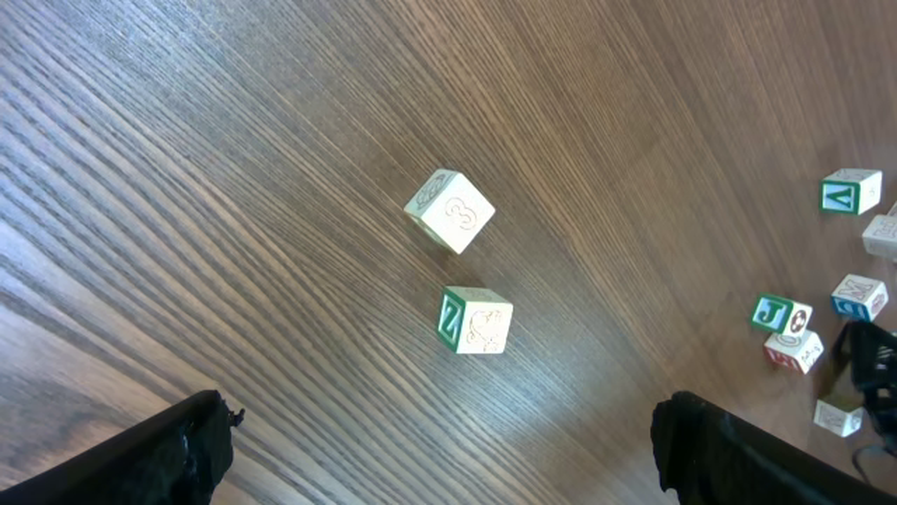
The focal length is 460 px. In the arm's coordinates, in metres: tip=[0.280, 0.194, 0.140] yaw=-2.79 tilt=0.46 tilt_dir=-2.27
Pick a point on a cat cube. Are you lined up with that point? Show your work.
Cat cube: pixel (450, 209)
Where the gripper would land: (329, 252)
Offset right in the image ~ 0.054 m
Offset up in the image ~ 0.024 m
Image right, in the arm's axes = (cos(yaw), sin(yaw)) = (cos(-2.79), sin(-2.79)) = (-0.939, -0.344)
Image up, in the arm's axes = (-sin(yaw), cos(yaw)) = (0.344, -0.939)
Move = offset right * image right + offset up * image up = 0.054 * (-0.939, -0.344) + 0.024 * (0.344, -0.939) = (-0.042, -0.041) m
Goal = tip + move = (0.280, 0.194) + (-0.042, -0.041) = (0.238, 0.153) m
Length of the move = sqrt((-0.042)**2 + (-0.041)**2) = 0.059 m
Lined up (within 0.02 m)? 0.059 >= 0.02, so no
